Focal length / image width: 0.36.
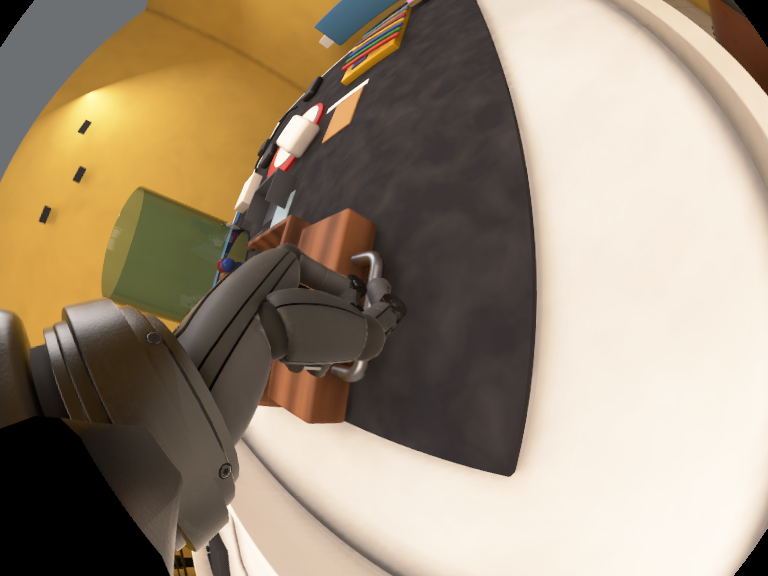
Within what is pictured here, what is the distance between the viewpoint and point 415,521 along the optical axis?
0.542 feet

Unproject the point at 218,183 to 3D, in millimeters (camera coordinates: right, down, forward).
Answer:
(-1152, -727, 1563)

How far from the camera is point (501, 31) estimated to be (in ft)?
0.84

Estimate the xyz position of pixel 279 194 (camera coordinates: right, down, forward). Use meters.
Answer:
(-0.212, -0.190, 0.505)

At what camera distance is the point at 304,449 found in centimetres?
28.6

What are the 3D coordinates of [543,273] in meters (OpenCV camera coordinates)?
(0.110, -0.010, 0.166)

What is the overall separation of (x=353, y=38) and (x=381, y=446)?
8.110 ft

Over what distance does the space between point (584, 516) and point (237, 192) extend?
212.8 cm

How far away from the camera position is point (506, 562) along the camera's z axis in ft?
0.35

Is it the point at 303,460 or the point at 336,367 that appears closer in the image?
the point at 336,367

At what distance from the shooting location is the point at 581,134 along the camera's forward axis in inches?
6.30

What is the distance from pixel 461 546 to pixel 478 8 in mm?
739

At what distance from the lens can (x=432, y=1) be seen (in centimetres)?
44.9

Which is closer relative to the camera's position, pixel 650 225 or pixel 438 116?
pixel 650 225

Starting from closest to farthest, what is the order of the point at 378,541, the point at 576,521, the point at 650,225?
the point at 576,521 → the point at 650,225 → the point at 378,541

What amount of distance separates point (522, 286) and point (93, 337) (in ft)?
0.64

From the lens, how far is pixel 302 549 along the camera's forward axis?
16.6 centimetres

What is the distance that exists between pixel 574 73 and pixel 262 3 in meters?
2.44

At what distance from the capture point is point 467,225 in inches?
8.08

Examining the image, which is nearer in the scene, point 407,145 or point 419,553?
point 419,553

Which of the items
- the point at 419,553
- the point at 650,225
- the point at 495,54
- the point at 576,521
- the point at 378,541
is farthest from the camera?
the point at 495,54

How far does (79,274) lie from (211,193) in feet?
3.46

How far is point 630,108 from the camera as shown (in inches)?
4.96
